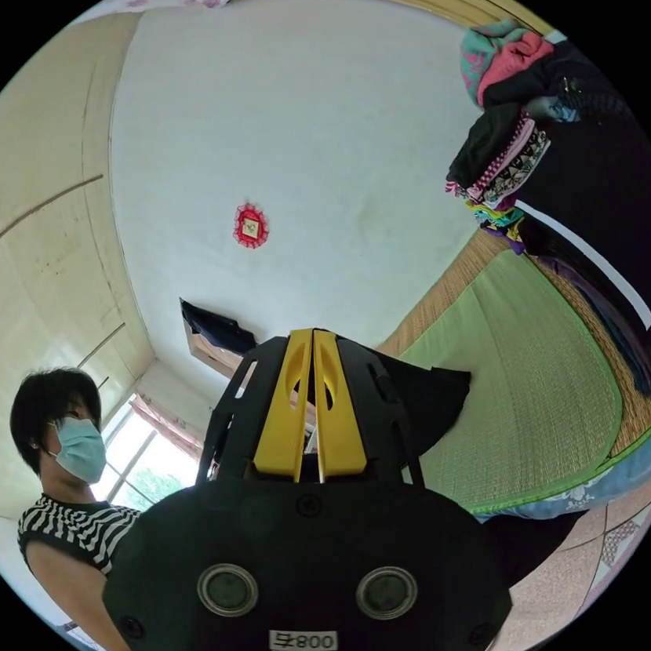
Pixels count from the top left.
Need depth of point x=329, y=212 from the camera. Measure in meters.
1.263
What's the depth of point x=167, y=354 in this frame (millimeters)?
3958
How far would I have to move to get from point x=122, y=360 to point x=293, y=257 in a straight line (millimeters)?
4397
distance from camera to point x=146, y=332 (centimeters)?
368.2
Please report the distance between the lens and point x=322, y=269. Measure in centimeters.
155.2
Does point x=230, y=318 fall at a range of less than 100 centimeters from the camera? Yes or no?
No.
